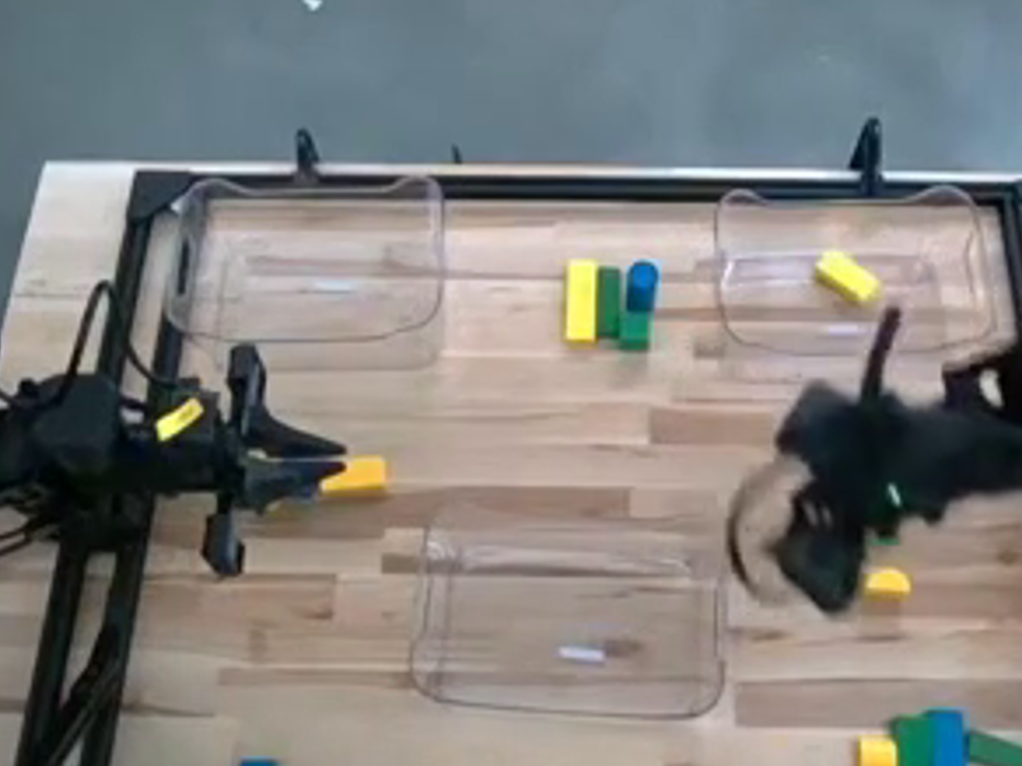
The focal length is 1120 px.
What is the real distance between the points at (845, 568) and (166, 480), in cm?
51.3
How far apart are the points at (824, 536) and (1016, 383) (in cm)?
15.7
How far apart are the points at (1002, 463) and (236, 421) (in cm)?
57.1
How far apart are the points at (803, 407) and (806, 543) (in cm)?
8.8
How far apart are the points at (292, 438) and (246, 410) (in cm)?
4.7
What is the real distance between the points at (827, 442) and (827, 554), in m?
0.093
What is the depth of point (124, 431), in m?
0.835
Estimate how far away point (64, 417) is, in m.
0.789
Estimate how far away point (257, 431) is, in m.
0.871
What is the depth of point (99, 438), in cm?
80.0
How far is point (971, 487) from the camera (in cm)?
67.1
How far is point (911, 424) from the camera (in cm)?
60.7
